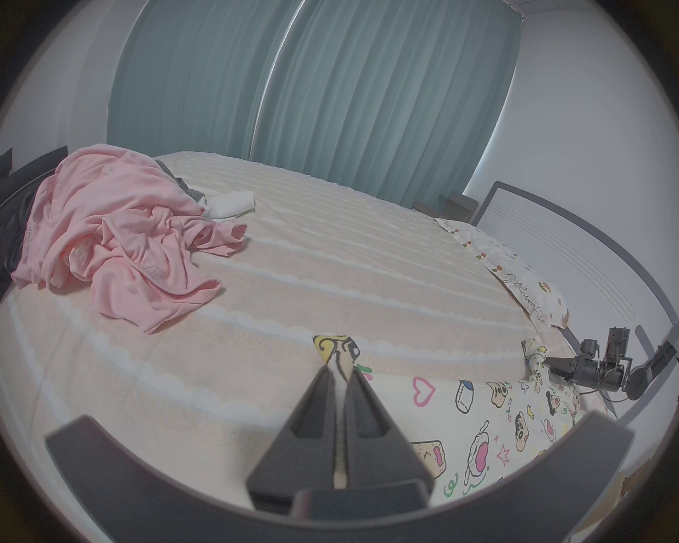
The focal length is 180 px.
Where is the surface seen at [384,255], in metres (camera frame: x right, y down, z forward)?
(0.096, -0.034, 0.371)

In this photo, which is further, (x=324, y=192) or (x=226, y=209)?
(x=324, y=192)

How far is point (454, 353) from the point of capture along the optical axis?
0.659ft

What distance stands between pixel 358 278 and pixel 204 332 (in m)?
0.207

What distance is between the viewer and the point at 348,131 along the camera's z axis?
3.333 ft

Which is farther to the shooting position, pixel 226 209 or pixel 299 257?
pixel 226 209

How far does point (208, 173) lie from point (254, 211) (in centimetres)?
38.1

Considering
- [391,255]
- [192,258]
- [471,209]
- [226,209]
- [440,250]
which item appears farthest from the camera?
[471,209]

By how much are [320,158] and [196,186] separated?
93.8 cm

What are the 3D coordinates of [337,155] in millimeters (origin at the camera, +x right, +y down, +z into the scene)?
(-5, -779, 1106)

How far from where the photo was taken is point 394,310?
0.237 metres

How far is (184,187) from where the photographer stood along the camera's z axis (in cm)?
25.0

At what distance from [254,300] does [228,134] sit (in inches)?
53.02

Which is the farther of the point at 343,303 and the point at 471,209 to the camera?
the point at 471,209

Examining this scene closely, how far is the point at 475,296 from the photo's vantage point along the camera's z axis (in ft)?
1.186

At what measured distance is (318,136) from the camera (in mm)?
1019

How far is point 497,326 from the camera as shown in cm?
29.1

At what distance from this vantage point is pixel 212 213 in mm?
262

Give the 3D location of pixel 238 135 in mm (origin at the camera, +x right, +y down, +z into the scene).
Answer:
(-654, -890, 929)

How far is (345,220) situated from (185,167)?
0.649 meters

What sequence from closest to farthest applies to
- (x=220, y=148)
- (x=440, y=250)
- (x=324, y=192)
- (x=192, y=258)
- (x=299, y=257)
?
1. (x=192, y=258)
2. (x=299, y=257)
3. (x=440, y=250)
4. (x=324, y=192)
5. (x=220, y=148)

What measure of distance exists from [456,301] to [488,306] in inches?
5.03

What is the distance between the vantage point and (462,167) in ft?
3.918
